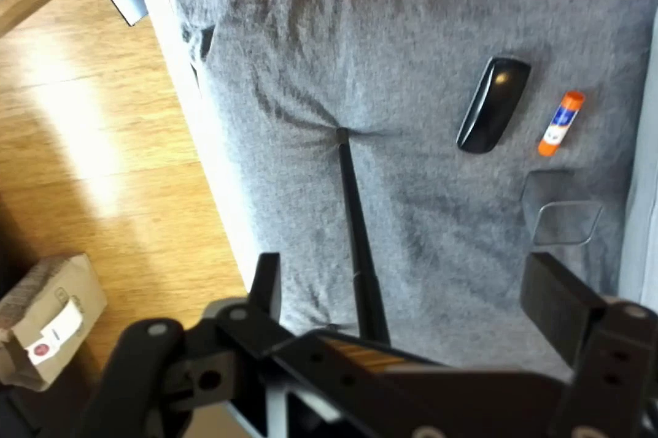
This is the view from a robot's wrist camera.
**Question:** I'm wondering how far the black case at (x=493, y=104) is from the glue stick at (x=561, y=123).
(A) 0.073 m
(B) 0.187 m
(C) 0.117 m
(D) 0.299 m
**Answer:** C

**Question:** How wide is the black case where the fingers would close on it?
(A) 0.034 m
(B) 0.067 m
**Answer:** B

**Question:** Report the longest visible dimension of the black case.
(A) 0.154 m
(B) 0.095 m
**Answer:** A

